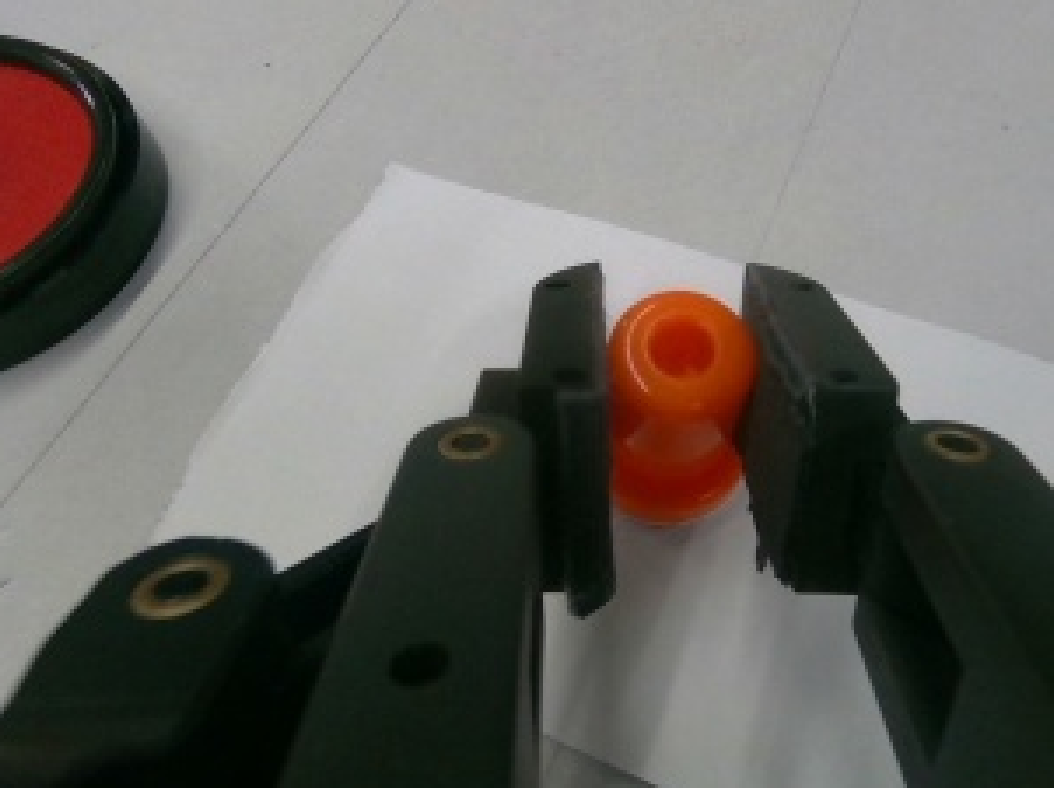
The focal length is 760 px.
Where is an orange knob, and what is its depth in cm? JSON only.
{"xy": [684, 362], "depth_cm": 10.1}
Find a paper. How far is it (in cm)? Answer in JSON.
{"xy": [705, 684], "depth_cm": 10.2}
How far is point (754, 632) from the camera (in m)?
0.105
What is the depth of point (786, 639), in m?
0.105
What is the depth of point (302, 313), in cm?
12.7
